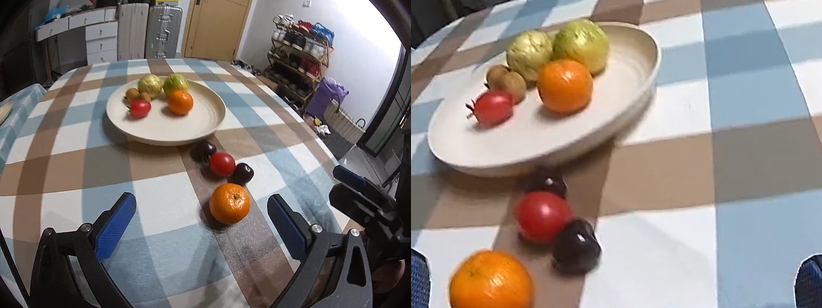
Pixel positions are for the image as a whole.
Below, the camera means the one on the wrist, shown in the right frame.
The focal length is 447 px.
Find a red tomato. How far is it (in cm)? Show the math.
Location: (542, 215)
Endpoints: (521, 238), (558, 195)
Apparent size = sqrt((558 - 521)^2 + (238 - 195)^2) = 57 px
Physical size: about 3.2 cm
Distance from the camera = focal length * physical size / apparent size = 447 * 3.2 / 57 = 25.1 cm
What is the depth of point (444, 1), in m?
2.51
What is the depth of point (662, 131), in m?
0.31
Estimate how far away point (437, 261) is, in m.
0.27
